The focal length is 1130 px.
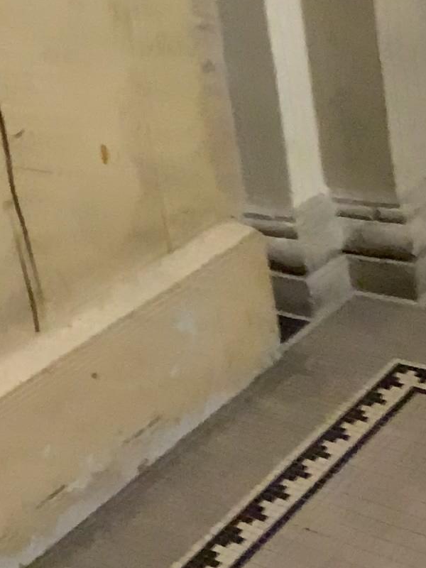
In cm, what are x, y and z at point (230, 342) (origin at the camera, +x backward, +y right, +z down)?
(-276, 4, 14)

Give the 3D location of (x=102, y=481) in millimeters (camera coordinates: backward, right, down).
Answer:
(-2472, -236, 413)

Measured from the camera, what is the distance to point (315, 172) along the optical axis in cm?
317

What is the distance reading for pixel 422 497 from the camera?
2.34 m

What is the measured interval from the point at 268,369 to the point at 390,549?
2.46ft

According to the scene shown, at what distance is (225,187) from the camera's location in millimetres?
2787

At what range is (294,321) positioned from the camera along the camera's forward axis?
307cm

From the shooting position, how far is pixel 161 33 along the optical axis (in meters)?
2.47

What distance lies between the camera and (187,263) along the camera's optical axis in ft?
8.55

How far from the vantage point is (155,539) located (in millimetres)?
2323

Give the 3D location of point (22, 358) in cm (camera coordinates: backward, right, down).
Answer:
(-227, -38, 15)

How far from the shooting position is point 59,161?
2.31 meters

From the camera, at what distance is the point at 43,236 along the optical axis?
7.56 feet
